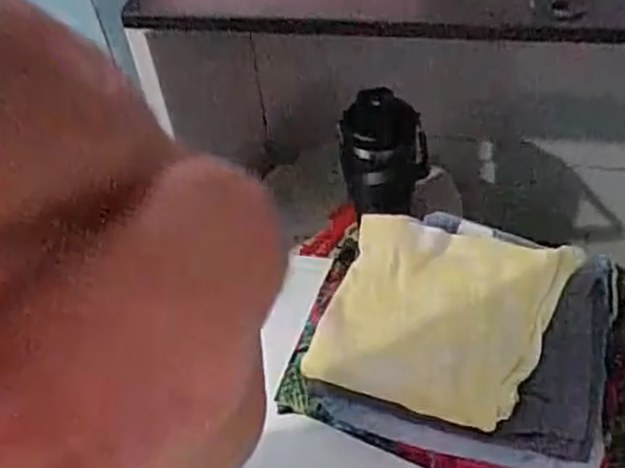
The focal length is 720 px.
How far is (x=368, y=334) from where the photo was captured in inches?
22.53

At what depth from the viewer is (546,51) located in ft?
2.87

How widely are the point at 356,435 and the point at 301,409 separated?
2.04 inches

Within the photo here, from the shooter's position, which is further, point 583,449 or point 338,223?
point 338,223

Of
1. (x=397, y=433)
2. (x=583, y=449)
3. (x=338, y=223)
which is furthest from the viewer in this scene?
(x=338, y=223)

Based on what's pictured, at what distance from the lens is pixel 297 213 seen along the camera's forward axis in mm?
979

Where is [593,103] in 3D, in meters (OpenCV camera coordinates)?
(0.387, -0.181, 0.985)

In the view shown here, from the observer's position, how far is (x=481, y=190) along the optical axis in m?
1.22

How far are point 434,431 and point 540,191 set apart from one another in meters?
0.72

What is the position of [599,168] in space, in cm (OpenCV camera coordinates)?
(44.8, -10.2, 111.2)

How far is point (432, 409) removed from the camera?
537mm

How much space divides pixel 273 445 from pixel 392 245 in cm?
19.5

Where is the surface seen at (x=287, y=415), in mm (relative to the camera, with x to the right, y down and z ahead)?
(-21, 154, 615)

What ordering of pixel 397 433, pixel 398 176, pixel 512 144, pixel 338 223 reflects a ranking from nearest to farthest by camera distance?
pixel 397 433 < pixel 398 176 < pixel 338 223 < pixel 512 144

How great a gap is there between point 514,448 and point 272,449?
0.20m

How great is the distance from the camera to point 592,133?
3.431 feet

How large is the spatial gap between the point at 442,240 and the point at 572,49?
0.39 metres

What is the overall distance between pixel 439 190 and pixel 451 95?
0.14 metres

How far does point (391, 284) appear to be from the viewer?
606 millimetres

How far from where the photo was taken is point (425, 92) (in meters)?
1.03

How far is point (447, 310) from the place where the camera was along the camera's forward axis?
22.79 inches

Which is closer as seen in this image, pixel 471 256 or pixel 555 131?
pixel 471 256

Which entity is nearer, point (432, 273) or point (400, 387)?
point (400, 387)
